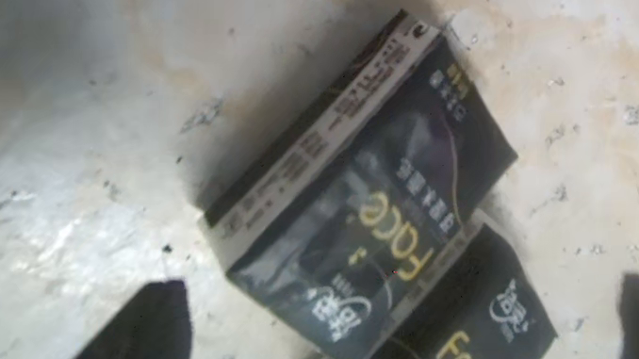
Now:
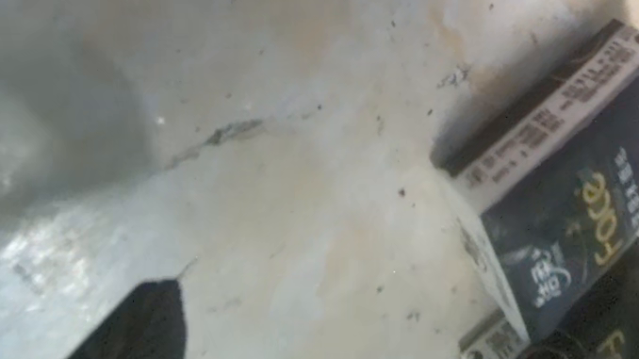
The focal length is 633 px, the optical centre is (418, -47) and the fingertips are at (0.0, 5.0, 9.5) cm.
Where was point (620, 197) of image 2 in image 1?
[416, 208]
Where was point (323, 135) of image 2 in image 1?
[32, 218]
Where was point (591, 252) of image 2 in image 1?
[391, 271]
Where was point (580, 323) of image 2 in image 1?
[418, 331]
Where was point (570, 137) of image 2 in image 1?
[329, 163]
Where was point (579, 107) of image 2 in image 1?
[345, 125]
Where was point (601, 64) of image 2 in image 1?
[377, 68]
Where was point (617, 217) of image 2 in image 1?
[418, 228]
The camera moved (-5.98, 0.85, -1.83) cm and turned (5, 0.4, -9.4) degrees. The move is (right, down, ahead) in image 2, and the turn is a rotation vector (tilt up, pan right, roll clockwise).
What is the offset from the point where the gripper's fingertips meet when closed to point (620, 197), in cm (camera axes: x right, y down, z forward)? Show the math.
Match in image 1: (416, 208)
Lens distortion: small
Corrected for the turn = (416, 208) rotated by (-5, -0.4, 9.4) degrees = (363, 270)
Disparity in x = 363 - 620 = -257 px
Pixels from centre = 363 - 418 = -55 px
Depth = (focal length × move right - pixels from centre × move ahead) / disparity = (633 × (-5.98) - (-55) × (-1.83)) / (-257) = (-3785.34 - 100.65) / (-257) = -3885.99 / (-257) = 15.1 cm
Right of the camera ≈ 4.9 cm
Down from the camera ≈ 5.5 cm
From the fingertips = (right, down, depth) - fingertips = (4.9, 5.5, 15.1) - (0.0, 5.0, 9.5) = (4.9, 0.5, 5.6) cm
Between the fingers? no
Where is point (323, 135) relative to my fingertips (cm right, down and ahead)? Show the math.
Match in image 1: (32, 218)
Lens distortion: small
Corrected for the turn = (32, 218) rotated by (-5, -0.4, 9.4) degrees = (-33, 215)
Disparity in x = -33 - 323 = -356 px
Pixels from centre = -33 - 418 = -451 px
Depth = (focal length × move right - pixels from centre × move ahead) / disparity = (633 × (-5.98) - (-451) × (-1.83)) / (-356) = (-3785.34 - 825.33) / (-356) = -4610.67 / (-356) = 13.0 cm
Right of the camera ≈ -1.9 cm
Down from the camera ≈ 3.5 cm
From the fingertips = (right, down, depth) - fingertips = (-1.9, 3.5, 13.0) - (0.0, 5.0, 9.5) = (-1.9, -1.5, 3.5) cm
Between the fingers? no
